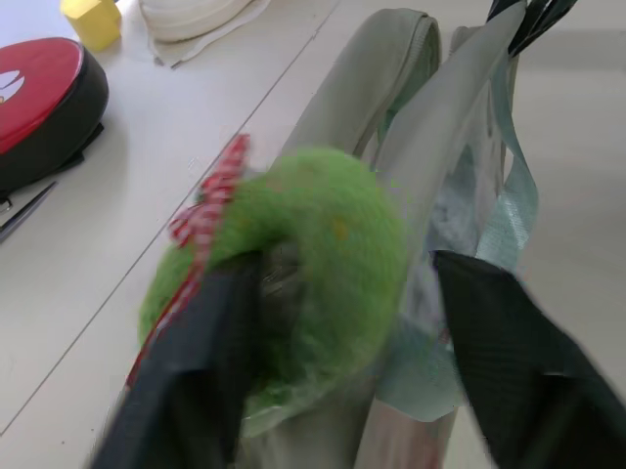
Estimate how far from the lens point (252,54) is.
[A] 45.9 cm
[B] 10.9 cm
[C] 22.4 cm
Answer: [A] 45.9 cm
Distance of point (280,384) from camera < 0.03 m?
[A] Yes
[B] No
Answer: [B] No
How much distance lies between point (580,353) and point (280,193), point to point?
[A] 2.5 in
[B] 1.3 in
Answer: [A] 2.5 in
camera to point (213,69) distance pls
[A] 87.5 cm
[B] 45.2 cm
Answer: [B] 45.2 cm
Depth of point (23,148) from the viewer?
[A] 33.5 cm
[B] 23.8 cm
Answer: [A] 33.5 cm
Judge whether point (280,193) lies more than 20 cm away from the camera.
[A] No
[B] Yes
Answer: [A] No
